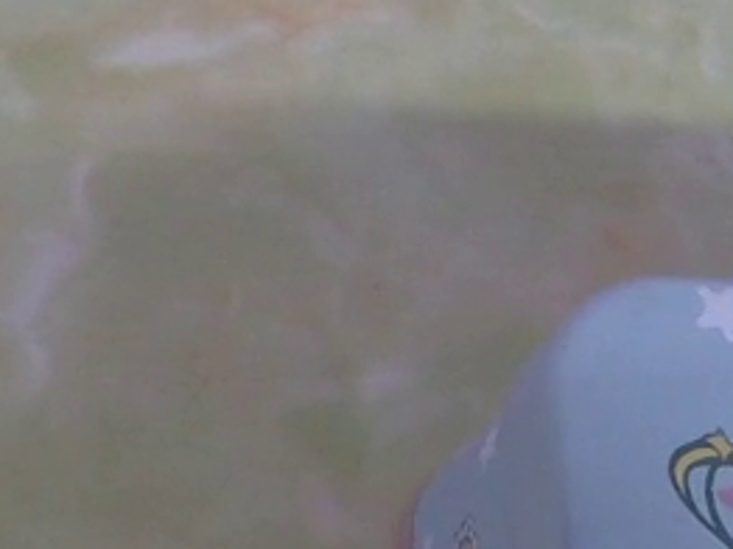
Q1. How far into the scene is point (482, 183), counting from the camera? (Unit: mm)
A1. 198 millimetres from the camera.

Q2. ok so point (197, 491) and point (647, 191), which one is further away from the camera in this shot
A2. Point (647, 191) is more distant.

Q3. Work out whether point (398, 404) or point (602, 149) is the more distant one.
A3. Point (602, 149) is further away.

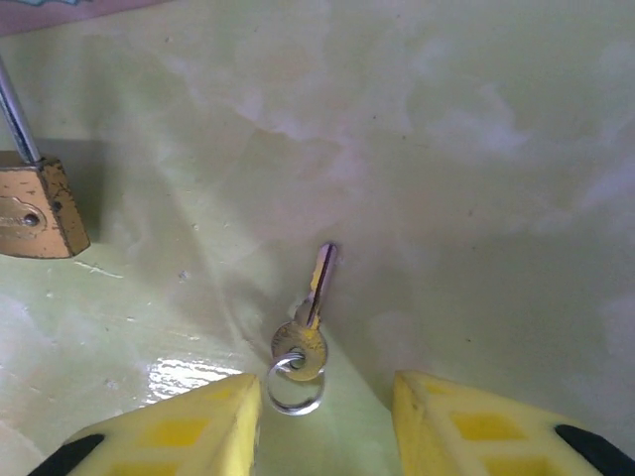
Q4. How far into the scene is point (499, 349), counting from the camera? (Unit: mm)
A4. 89 millimetres from the camera.

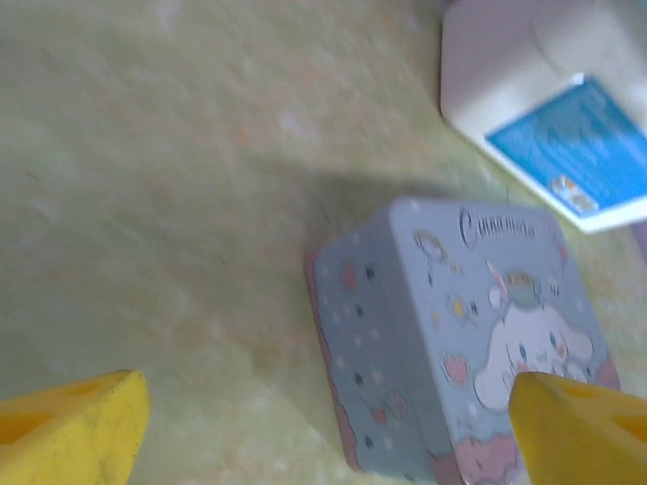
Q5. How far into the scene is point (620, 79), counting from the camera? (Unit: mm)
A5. 304 millimetres from the camera.

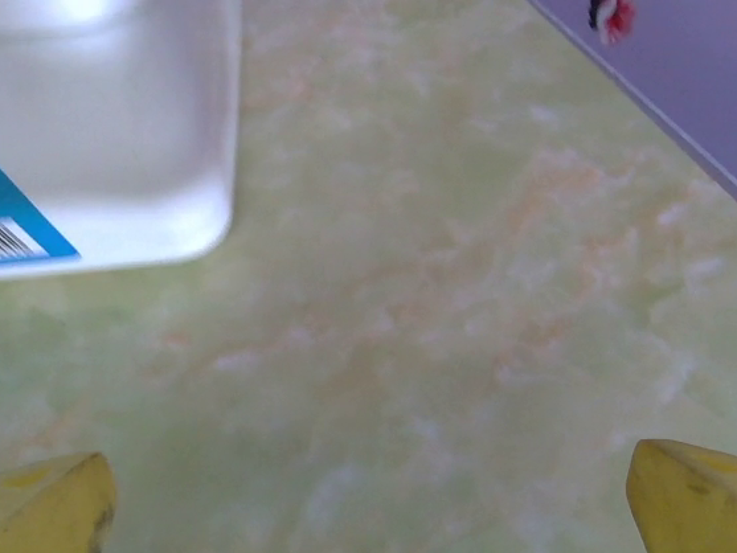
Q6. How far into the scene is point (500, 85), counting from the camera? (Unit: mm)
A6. 247 millimetres from the camera.

